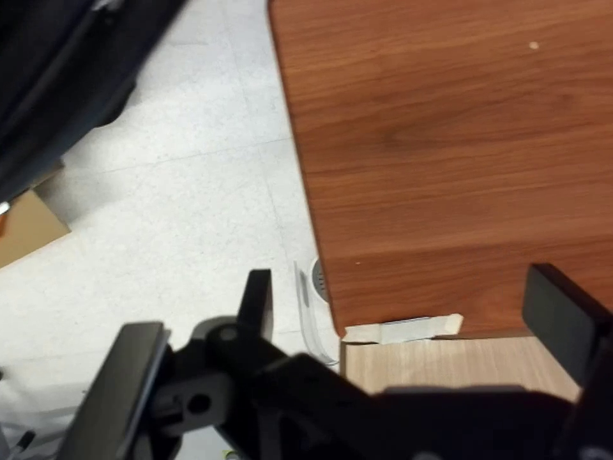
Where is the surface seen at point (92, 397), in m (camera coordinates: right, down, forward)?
(-0.042, 0.033, 0.093)

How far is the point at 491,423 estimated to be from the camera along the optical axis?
85 millimetres

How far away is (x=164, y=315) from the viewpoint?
1.57 meters

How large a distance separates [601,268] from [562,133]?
0.451ft

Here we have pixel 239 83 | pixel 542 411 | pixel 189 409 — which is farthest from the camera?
pixel 239 83

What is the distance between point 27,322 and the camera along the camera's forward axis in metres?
1.65

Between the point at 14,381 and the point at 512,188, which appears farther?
the point at 14,381

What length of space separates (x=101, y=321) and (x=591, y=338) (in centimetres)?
169.6

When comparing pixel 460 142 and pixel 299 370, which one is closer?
pixel 299 370

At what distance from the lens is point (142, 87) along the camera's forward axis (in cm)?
122.8

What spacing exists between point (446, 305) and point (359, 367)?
11.9cm

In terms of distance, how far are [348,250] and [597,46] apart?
25.5 cm

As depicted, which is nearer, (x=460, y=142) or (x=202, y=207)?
(x=460, y=142)

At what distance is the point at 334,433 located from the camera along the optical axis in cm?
7.6

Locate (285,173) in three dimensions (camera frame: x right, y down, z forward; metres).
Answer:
(-0.058, -0.155, 1.289)

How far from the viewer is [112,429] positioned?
84 millimetres

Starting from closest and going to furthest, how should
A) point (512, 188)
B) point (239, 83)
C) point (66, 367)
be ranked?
point (512, 188) < point (239, 83) < point (66, 367)

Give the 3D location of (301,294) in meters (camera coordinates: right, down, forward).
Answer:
(-0.014, 0.201, 1.452)

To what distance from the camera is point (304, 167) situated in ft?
1.36

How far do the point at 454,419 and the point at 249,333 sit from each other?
0.05 metres

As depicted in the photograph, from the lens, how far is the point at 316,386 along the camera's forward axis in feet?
0.29

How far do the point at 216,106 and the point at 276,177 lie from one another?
242mm

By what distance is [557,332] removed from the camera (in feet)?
0.45
